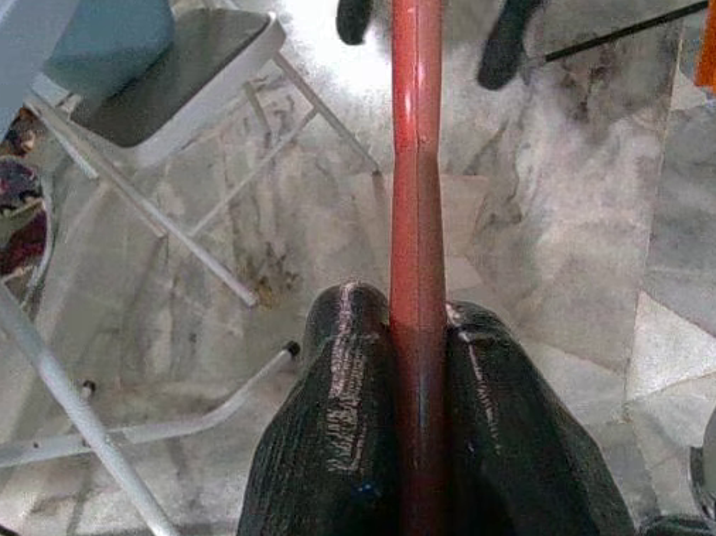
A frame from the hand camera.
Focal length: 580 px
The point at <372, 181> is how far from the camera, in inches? Maybe 50.4 in.
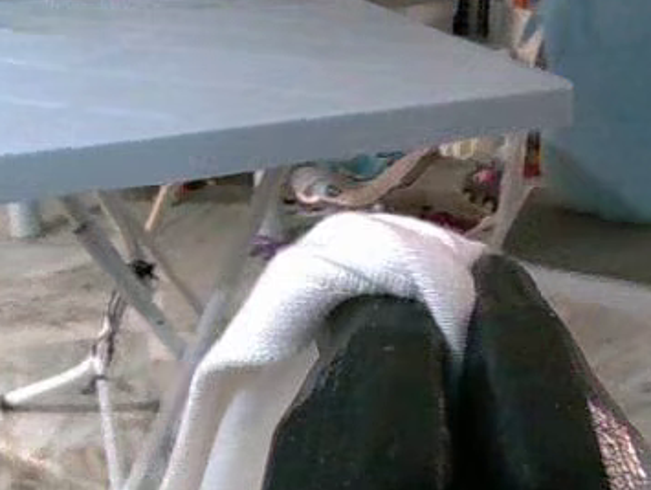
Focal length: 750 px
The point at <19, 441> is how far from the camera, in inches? Maybe 52.0 in.
